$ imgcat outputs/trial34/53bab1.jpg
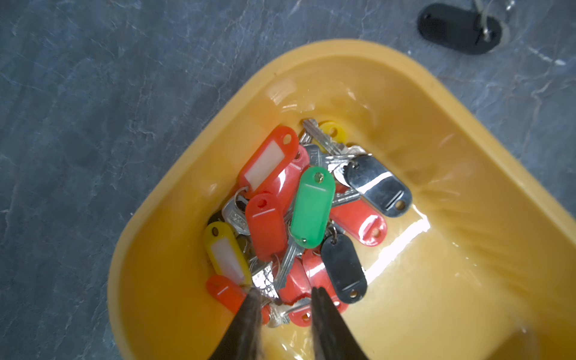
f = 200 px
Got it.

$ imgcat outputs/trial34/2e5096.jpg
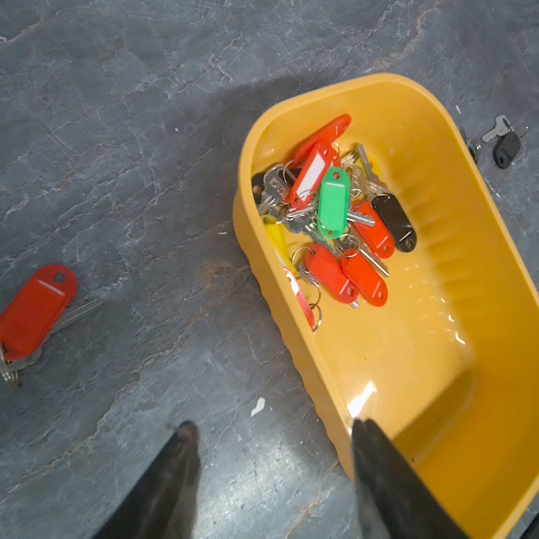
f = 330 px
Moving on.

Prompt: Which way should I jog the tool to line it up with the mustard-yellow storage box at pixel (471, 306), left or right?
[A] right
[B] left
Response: A

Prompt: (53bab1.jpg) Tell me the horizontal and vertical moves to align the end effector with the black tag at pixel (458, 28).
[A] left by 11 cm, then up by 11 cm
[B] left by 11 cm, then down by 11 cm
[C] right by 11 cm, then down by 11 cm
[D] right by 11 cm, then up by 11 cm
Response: D

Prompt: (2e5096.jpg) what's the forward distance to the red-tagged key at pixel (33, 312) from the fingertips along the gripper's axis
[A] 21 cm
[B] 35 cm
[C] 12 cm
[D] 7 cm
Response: D

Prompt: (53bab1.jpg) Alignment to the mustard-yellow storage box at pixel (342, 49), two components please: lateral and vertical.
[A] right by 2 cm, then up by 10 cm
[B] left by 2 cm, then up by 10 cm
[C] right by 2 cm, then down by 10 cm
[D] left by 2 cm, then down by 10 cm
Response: A

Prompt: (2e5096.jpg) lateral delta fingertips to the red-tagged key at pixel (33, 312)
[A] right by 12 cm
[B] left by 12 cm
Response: B

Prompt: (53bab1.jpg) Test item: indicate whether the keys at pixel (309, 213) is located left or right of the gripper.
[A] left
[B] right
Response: B

